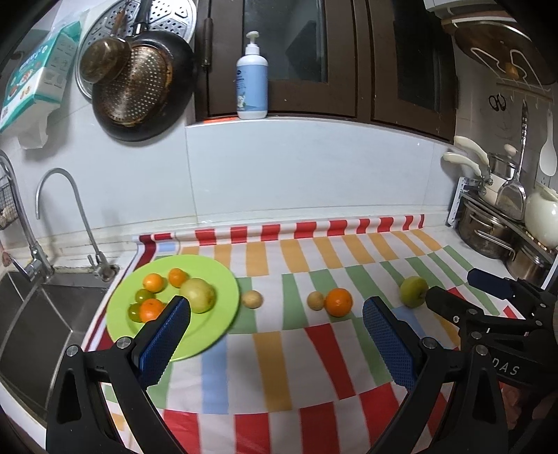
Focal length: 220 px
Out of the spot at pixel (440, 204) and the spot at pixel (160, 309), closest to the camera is the spot at pixel (160, 309).
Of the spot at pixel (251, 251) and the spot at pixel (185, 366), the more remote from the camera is the spot at pixel (251, 251).
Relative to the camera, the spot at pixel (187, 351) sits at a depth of 21.5 cm.
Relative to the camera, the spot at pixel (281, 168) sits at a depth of 41.0 cm.
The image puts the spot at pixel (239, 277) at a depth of 36.1 cm.
